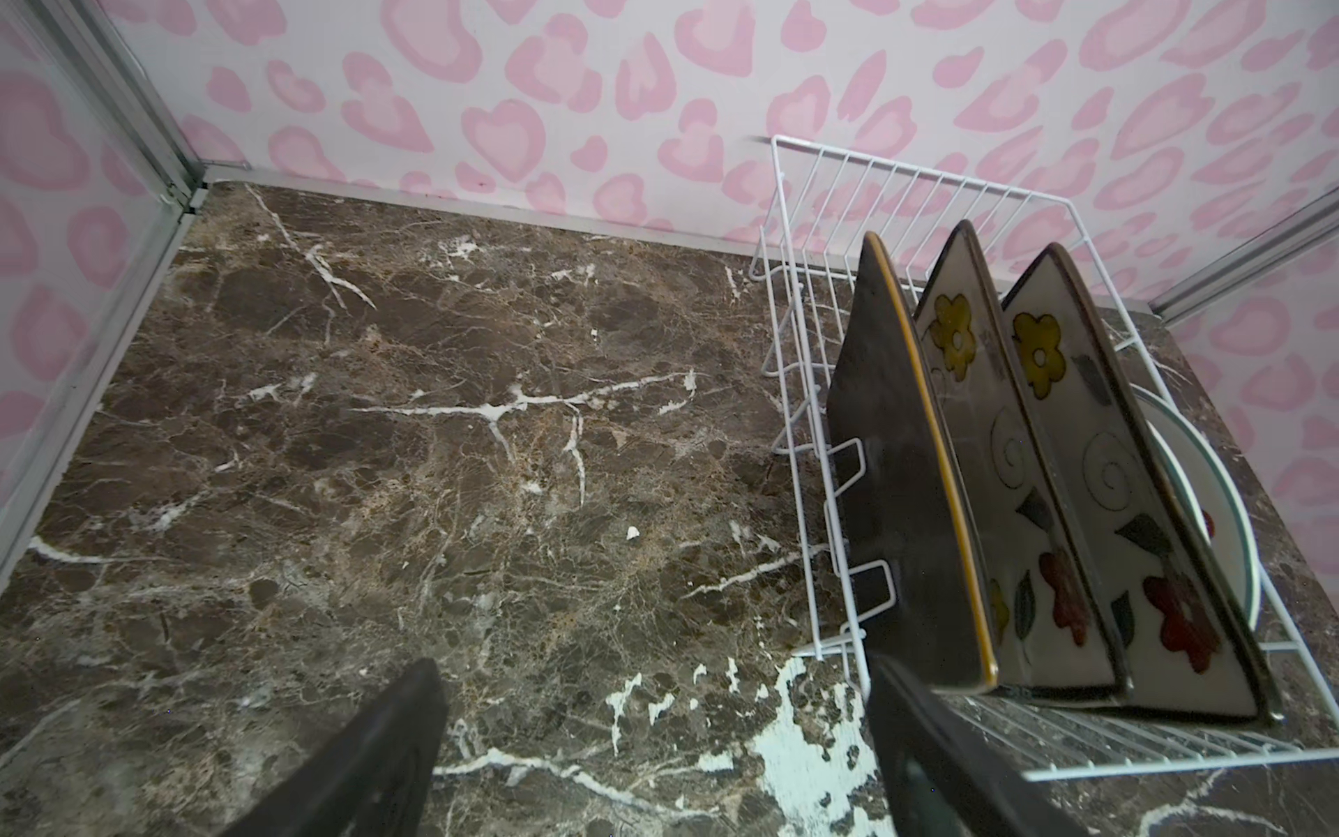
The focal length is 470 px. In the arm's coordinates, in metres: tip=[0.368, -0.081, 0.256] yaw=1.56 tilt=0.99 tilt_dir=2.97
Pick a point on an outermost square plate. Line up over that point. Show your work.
Outermost square plate: pixel (1201, 678)
Going straight down, the gripper lands at: (569, 689)
Offset right in the image ~ 0.221 m
Offset up in the image ~ 0.001 m
Image right, in the arm's axes = (cos(yaw), sin(yaw)) = (cos(1.56), sin(1.56)) = (0.011, 1.000)
Image up, in the arm's axes = (-sin(yaw), cos(yaw)) = (-1.000, 0.011)
Move = offset right * image right + offset up * image up = 0.221 * (0.011, 1.000) + 0.001 * (-1.000, 0.011) = (0.001, 0.221) m
Goal = tip + move = (0.368, -0.081) + (0.001, 0.221) = (0.369, 0.140) m
Distance to move = sqrt(0.001**2 + 0.221**2) = 0.221 m
Lined up before moving (within 0.02 m)? 0.221 >= 0.02, so no
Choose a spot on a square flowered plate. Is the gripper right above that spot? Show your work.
Square flowered plate: pixel (1057, 640)
Going straight down, the gripper lands at: (569, 689)
Offset right in the image ~ 0.182 m
Offset up in the image ~ 0.014 m
Image right, in the arm's axes = (cos(yaw), sin(yaw)) = (cos(1.56), sin(1.56)) = (0.011, 1.000)
Image up, in the arm's axes = (-sin(yaw), cos(yaw)) = (-1.000, 0.011)
Move = offset right * image right + offset up * image up = 0.182 * (0.011, 1.000) + 0.014 * (-1.000, 0.011) = (-0.012, 0.182) m
Goal = tip + move = (0.368, -0.081) + (-0.012, 0.182) = (0.356, 0.101) m
Distance to move = sqrt((-0.012)**2 + 0.182**2) = 0.182 m
Lined up (within 0.02 m)? 0.182 >= 0.02, so no
